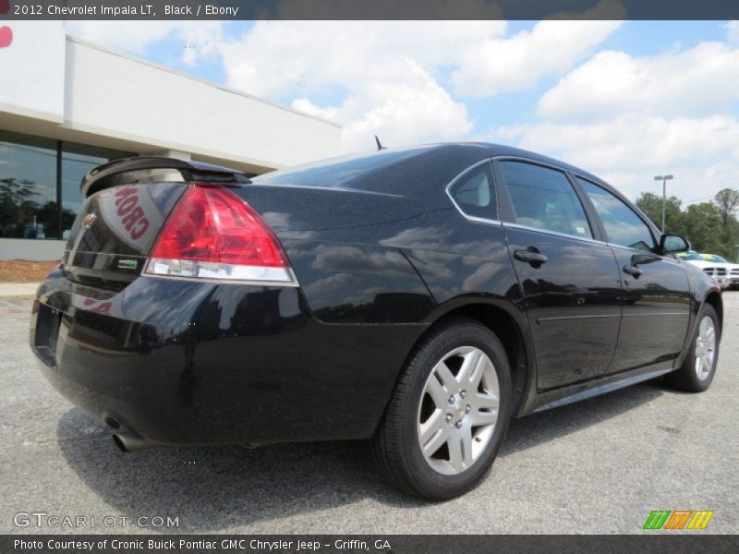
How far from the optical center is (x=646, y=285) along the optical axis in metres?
3.43

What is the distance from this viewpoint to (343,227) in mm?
2002

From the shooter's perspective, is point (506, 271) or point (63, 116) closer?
point (506, 271)

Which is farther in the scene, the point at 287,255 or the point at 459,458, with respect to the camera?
the point at 459,458

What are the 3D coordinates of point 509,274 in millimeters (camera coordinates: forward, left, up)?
(2445, -623, 10)

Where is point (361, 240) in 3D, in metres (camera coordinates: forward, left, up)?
(2.01, 0.03, 0.13)

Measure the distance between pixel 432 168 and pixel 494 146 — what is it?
58 cm

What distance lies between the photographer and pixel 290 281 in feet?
6.02

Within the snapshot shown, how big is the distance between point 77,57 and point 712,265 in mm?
21884

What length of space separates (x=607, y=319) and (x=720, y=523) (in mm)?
1150

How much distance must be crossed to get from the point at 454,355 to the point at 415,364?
0.85 ft

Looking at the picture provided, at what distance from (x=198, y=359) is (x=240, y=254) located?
36cm

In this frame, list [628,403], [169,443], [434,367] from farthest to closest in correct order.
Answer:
1. [628,403]
2. [434,367]
3. [169,443]

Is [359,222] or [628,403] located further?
[628,403]

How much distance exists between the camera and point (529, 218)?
2.80 metres

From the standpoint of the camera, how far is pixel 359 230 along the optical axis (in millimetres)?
2031

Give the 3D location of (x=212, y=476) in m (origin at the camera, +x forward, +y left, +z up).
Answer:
(2.34, 0.67, -0.85)

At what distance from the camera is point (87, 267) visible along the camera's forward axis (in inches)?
85.0

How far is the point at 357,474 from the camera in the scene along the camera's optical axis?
2.44m

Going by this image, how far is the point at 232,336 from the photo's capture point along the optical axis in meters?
1.73

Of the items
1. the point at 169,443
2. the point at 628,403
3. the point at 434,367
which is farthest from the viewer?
the point at 628,403

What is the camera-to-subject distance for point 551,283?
265 centimetres

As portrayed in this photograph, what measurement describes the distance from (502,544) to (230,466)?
3.96 feet
